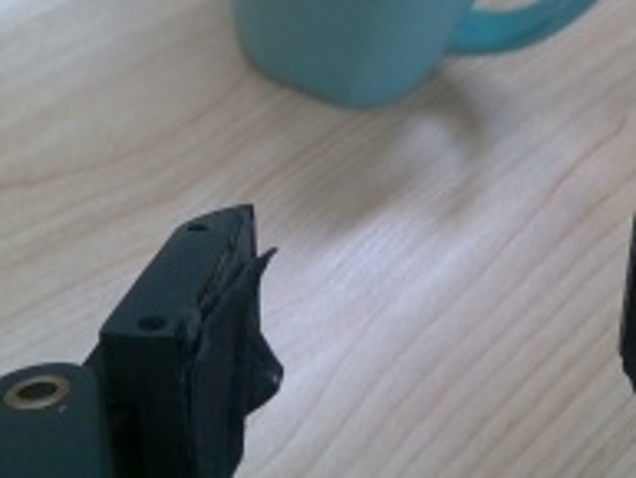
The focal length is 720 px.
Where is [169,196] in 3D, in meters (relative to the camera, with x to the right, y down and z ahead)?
(-0.042, -0.012, 0.212)

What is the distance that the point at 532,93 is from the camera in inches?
9.68

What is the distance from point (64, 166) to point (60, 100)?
2.3 cm

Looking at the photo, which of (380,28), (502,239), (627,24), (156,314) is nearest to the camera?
(156,314)

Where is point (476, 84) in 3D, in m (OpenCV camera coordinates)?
(0.055, -0.054, 0.245)

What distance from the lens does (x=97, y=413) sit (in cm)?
6.9

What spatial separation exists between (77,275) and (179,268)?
12.0 centimetres

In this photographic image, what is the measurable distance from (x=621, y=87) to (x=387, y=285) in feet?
0.401

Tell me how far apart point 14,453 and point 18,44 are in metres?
0.194

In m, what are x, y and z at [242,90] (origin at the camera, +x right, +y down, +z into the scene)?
(-0.024, -0.047, 0.232)

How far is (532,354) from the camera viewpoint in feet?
0.665

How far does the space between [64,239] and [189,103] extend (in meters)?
0.057

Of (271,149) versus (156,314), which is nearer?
(156,314)

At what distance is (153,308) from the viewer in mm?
80

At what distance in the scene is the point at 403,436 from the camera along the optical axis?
0.189 metres

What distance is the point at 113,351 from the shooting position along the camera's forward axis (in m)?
0.075

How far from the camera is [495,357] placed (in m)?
0.201

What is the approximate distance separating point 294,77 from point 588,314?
0.117 metres

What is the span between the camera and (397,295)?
0.206m

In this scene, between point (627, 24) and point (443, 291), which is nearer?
point (443, 291)

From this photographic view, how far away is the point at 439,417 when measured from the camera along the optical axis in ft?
0.629

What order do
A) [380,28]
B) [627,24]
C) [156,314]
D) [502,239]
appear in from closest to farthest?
1. [156,314]
2. [380,28]
3. [502,239]
4. [627,24]
